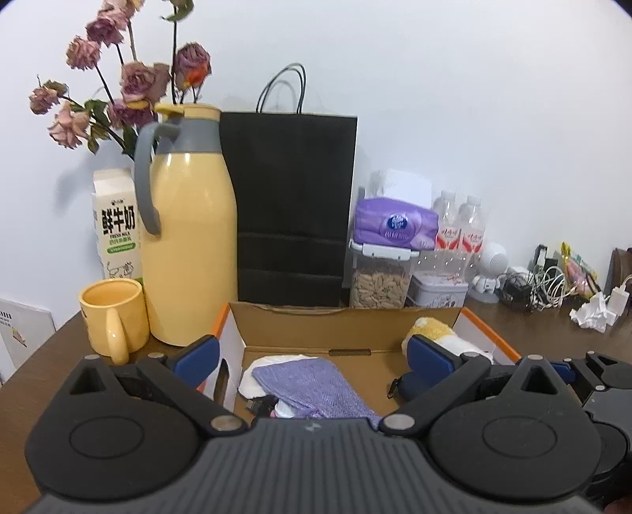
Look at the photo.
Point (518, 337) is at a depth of 44 centimeters.
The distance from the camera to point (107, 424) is 5 centimeters.
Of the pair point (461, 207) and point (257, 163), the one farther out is point (461, 207).
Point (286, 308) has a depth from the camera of 36 centimeters.
